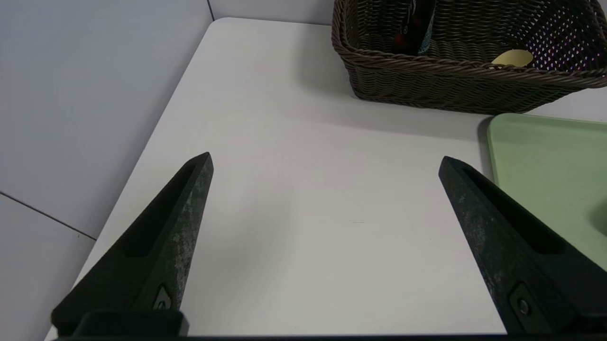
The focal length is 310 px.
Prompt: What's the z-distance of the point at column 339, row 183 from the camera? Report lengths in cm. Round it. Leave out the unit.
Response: 36

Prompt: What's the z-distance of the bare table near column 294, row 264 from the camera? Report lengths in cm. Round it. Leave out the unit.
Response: 31

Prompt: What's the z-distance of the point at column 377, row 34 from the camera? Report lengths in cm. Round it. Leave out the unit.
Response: 48

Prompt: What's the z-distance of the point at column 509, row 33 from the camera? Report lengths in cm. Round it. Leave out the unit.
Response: 45

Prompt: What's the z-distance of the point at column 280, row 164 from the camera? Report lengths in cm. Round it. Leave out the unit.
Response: 37

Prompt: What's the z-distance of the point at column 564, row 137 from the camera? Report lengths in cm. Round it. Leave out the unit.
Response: 38

